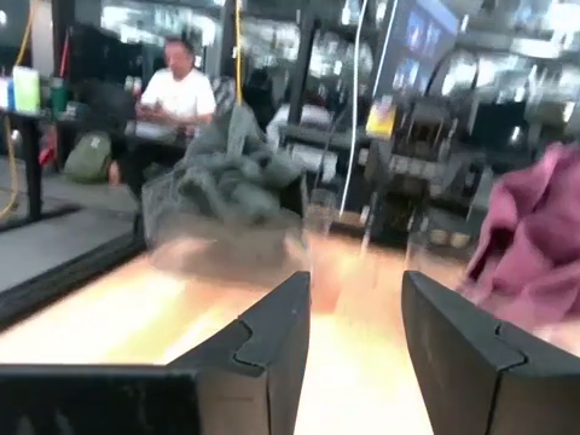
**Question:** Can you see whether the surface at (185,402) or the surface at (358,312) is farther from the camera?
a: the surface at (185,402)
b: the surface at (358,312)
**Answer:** b

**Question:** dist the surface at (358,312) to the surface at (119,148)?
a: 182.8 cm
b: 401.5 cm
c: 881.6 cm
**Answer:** b

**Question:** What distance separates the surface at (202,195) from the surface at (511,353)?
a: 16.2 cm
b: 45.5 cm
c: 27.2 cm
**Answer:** b

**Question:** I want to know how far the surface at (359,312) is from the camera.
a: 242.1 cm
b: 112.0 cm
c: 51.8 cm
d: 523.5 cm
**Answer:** c

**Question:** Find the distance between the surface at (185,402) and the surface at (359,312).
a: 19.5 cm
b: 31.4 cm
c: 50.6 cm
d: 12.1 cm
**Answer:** c

